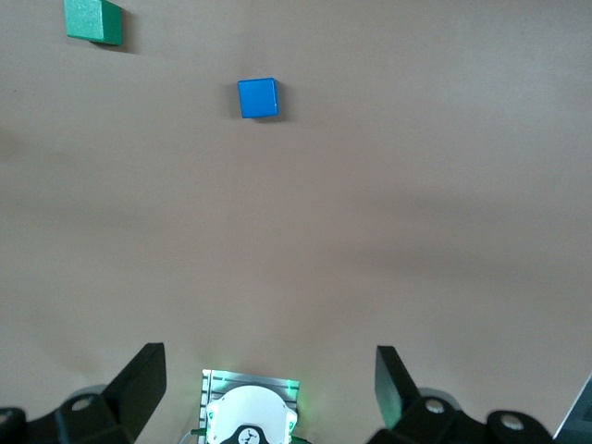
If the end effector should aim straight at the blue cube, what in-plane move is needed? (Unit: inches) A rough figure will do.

left: 2 inches / up: 8 inches

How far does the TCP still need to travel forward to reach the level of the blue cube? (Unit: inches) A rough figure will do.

about 13 inches

